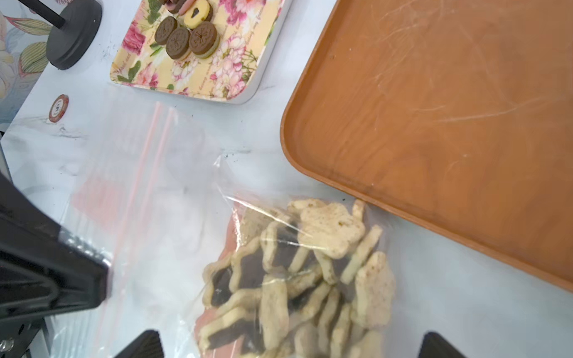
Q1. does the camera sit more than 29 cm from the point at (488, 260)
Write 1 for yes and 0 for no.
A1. 0

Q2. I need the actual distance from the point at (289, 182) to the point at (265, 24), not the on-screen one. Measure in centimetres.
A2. 13.8

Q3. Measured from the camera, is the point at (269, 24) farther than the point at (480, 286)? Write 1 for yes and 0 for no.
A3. 1

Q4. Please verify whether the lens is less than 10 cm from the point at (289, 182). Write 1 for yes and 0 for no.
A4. 0

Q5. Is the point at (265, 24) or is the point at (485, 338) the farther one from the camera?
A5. point at (265, 24)

